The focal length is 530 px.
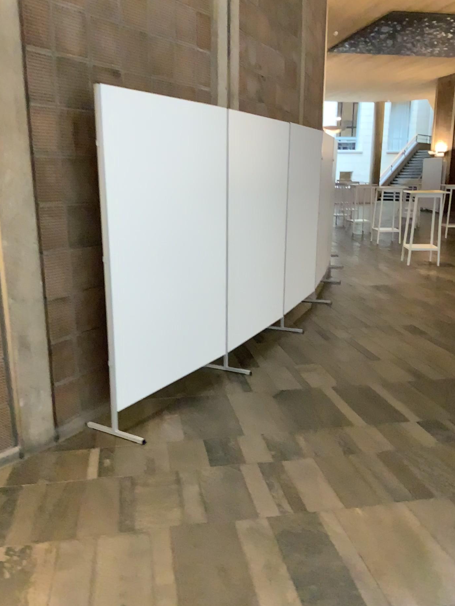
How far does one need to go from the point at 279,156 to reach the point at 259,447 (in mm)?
2760

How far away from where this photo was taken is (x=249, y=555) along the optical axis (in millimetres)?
2113

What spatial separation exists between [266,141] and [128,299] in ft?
6.86

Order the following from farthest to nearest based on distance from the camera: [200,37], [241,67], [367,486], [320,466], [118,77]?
1. [241,67]
2. [200,37]
3. [118,77]
4. [320,466]
5. [367,486]

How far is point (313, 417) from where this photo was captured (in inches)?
131

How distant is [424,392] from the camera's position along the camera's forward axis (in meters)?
3.69

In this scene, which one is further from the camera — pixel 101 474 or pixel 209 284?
pixel 209 284

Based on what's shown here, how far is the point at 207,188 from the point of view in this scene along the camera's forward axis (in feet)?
11.8

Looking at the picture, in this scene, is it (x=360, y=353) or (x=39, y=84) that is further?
(x=360, y=353)

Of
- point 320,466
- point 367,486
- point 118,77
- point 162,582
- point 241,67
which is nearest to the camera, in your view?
point 162,582

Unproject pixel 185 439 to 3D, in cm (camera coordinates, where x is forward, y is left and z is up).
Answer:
(304, 24, -79)

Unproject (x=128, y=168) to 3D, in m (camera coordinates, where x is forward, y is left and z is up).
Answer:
(2.90, 0.55, 0.74)

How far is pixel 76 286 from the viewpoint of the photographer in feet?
10.0

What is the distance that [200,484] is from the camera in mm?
2601

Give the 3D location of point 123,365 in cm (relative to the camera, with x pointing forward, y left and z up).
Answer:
(311, 61, -37)

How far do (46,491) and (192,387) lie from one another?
142 cm

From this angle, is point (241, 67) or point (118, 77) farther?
point (241, 67)

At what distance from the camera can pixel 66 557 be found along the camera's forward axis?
210cm

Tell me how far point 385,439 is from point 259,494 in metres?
0.93

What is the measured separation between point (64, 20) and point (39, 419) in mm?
2125

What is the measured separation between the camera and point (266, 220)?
14.9 ft

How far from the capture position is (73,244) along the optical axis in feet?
9.82

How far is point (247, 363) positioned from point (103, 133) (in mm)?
2160
